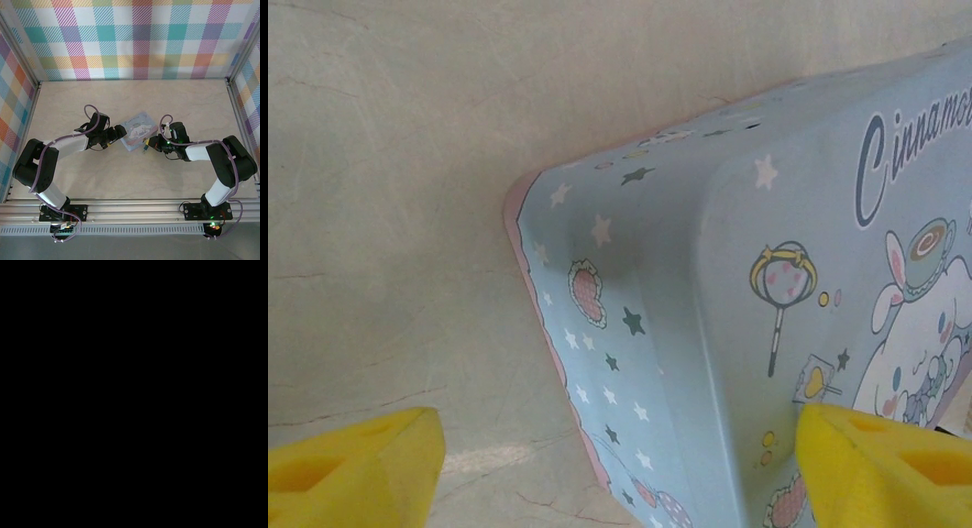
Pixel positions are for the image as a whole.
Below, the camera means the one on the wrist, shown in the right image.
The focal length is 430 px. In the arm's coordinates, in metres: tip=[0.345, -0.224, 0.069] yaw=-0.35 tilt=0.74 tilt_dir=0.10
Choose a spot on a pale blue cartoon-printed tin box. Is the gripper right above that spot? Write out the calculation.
Pale blue cartoon-printed tin box: pixel (708, 275)
Going straight down, the gripper lands at: (510, 361)
Offset right in the image ≈ -0.003 m
Offset up in the image ≈ 0.037 m
Image right, in the arm's axes = (cos(yaw), sin(yaw)) = (cos(-0.35), sin(-0.35)) = (0.939, -0.343)
Image up, in the arm's axes = (-sin(yaw), cos(yaw)) = (0.343, 0.939)
Move = offset right · image right + offset up · image up = -0.003 · (0.939, -0.343) + 0.037 · (0.343, 0.939) = (0.010, 0.036) m
Target = tip + move = (0.345, -0.224) + (0.010, 0.036) = (0.355, -0.188) m
Length of the move = √(0.010² + 0.036²) = 0.037 m
Lined up (within 0.02 m)? 0.037 ≥ 0.02, so no
